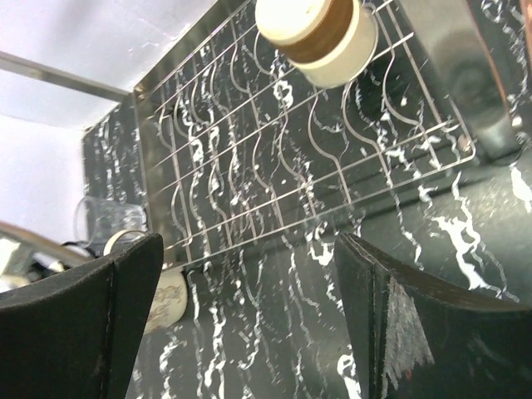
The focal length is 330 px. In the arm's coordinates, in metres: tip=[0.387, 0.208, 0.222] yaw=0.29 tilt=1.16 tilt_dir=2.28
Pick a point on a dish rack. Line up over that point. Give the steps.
Dish rack: pixel (258, 154)
Going straight down, the gripper lands at: (403, 239)
Offset right in the image ≈ -0.174 m
Offset up in the image ≈ 0.110 m
Image right, in the arm's axes = (cos(yaw), sin(yaw)) = (cos(0.29), sin(0.29)) = (0.958, 0.286)
Image up, in the arm's axes = (-sin(yaw), cos(yaw)) = (-0.286, 0.958)
Move = offset right * image right + offset up * image up = -0.174 * (0.958, 0.286) + 0.110 * (-0.286, 0.958) = (-0.198, 0.056) m
Goal = tip + move = (0.387, 0.208) + (-0.198, 0.056) = (0.189, 0.264) m
Distance to move = sqrt((-0.198)^2 + 0.056^2) = 0.206 m
Lined up before the move (within 0.02 m)? 0.206 >= 0.02, so no
